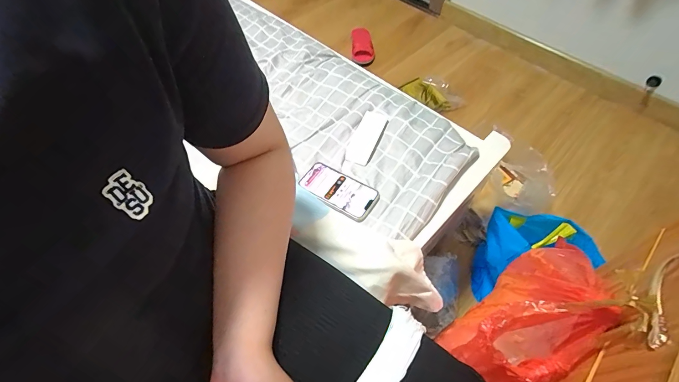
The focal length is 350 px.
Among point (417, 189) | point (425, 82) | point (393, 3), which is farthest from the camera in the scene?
point (393, 3)

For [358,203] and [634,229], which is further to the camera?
[634,229]

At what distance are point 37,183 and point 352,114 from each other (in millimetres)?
625

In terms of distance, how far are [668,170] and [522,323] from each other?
3.662ft

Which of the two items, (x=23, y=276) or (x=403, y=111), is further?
(x=403, y=111)

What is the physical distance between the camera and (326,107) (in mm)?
770

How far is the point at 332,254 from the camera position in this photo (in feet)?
1.61

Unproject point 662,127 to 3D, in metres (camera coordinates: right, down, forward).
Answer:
(1.108, -0.218, 1.187)

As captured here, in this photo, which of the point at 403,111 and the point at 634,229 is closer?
the point at 403,111

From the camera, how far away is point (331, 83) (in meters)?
0.81

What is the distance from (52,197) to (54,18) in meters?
0.09

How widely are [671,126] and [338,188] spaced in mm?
1262

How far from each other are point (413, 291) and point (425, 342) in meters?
0.13

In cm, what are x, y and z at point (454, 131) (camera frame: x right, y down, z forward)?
(24.1, -12.4, 72.9)

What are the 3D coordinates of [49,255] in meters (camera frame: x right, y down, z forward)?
(-0.162, 0.036, 0.194)

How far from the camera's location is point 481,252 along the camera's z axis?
3.295 feet

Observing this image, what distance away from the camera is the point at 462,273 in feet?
3.30

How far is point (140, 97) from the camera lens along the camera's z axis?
19.7 cm

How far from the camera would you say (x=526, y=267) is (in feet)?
1.79

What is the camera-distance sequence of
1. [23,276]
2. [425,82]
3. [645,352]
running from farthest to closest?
[425,82], [645,352], [23,276]

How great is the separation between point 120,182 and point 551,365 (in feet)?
1.44

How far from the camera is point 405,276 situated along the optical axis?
0.49 meters

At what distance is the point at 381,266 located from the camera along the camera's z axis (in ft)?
1.57
